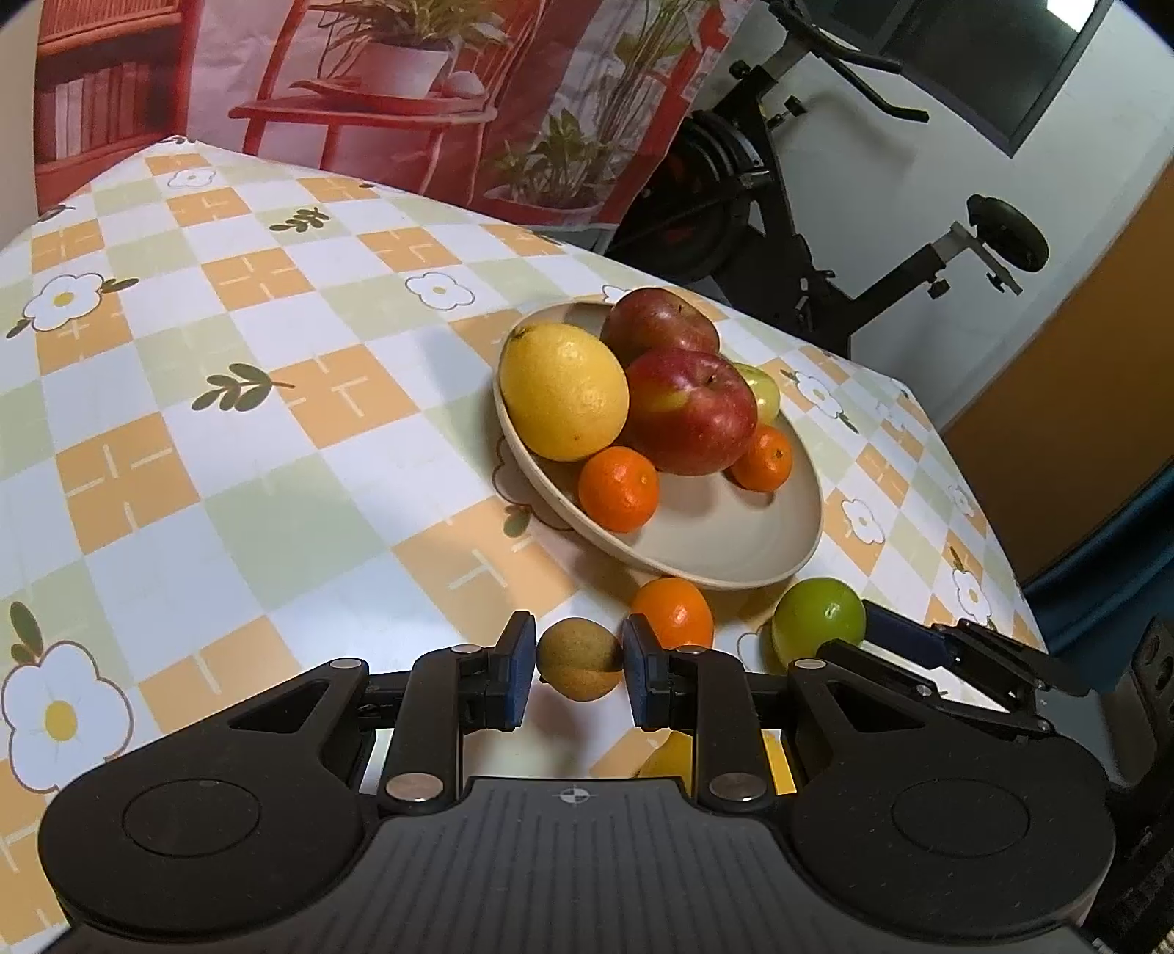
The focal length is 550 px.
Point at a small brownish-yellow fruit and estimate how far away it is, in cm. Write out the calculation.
Position in the image: (580, 657)
Edge pixels: (556, 689), (605, 628)
Size in pixels = √((605 − 556)² + (689 − 628)²) = 78 px
Actual size ≈ 2.3 cm
Distance from the camera = focal length × actual size ÷ size in pixels = 550 × 2.3 ÷ 78 = 16.2 cm
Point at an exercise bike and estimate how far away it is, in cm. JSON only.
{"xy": [687, 230], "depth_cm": 123.5}
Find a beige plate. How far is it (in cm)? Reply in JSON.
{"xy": [715, 534], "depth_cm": 27.2}
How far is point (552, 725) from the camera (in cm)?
18.4
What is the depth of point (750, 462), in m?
0.288
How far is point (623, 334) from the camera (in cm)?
28.3
